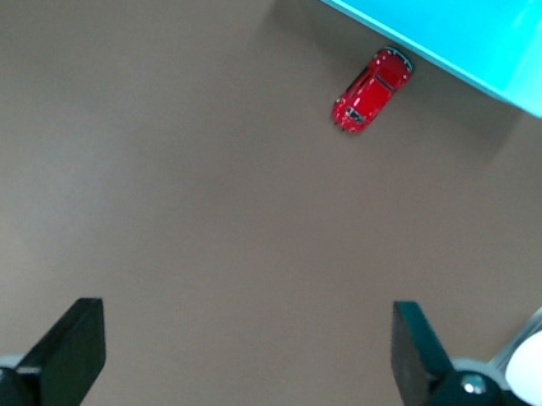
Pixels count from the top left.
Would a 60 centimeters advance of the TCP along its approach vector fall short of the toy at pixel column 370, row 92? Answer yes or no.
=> no
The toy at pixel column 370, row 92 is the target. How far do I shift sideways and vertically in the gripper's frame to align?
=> Move the gripper 107 millimeters to the right and 60 millimeters up.
